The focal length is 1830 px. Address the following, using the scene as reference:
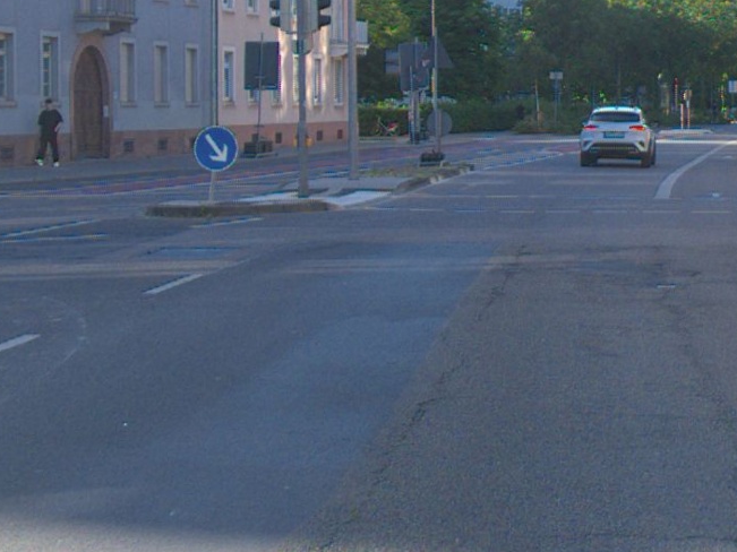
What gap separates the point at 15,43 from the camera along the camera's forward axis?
5241 centimetres

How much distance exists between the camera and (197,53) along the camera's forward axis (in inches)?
2611

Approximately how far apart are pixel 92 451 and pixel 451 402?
2.12 meters

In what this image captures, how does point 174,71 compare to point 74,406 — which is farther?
point 174,71

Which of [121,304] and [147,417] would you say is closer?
[147,417]

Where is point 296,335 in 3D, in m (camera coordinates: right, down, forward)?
(-0.48, 0.37, 12.43)

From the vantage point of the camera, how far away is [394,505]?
726 cm

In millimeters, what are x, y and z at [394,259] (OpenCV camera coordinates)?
(268, -162, 18469)

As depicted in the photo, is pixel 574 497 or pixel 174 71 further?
pixel 174 71

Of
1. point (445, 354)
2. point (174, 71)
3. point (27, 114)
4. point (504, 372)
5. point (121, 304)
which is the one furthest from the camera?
point (174, 71)

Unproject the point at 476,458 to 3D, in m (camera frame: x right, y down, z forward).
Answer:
(0.48, 0.76, 8.09)

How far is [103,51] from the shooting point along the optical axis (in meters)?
58.2

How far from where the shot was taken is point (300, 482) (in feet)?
25.0

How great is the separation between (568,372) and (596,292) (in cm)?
476

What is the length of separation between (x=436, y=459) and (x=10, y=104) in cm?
4556

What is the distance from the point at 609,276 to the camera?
54.9 ft

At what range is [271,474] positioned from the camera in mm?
7772

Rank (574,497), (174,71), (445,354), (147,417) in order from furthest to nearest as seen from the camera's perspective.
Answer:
1. (174,71)
2. (445,354)
3. (147,417)
4. (574,497)

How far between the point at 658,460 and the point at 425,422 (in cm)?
140

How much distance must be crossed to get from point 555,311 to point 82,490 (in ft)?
22.4

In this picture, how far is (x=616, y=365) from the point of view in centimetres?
1102

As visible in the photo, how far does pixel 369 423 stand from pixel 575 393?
1.41 m

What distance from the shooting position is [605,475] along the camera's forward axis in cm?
772
